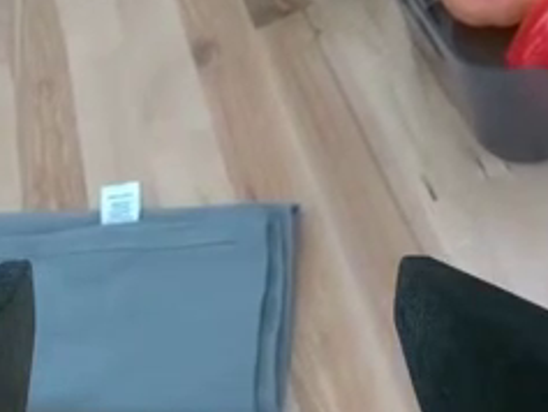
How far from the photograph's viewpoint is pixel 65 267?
1.363 ft

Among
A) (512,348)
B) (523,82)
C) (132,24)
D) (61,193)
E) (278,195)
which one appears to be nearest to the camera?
(512,348)

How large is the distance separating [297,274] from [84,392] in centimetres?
12.1

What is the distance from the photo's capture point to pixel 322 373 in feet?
1.17

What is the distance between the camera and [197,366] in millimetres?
357

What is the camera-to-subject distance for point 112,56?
50.8 cm

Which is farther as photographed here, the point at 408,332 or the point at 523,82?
the point at 523,82

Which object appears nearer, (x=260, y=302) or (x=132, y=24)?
(x=260, y=302)

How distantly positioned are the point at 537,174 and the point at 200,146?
18.0cm

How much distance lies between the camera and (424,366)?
0.339ft

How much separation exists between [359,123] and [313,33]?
7.8 centimetres

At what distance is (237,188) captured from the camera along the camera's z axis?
421mm

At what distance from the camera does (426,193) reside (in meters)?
0.39

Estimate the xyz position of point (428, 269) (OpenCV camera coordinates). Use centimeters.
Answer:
(2.0, 0.8, 10.6)

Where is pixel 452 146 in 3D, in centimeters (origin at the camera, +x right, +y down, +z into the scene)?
(8.7, -3.0, 39.6)

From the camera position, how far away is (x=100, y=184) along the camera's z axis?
45.2 cm

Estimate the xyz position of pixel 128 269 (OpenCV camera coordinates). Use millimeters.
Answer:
(-79, 34, 401)

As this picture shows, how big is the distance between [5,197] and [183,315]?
0.565 feet

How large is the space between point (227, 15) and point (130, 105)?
0.291 ft

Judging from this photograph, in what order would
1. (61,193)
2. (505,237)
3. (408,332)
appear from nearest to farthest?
1. (408,332)
2. (505,237)
3. (61,193)

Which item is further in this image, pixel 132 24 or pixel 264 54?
pixel 132 24

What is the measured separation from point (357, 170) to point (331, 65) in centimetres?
7.6

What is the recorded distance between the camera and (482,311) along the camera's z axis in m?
0.09
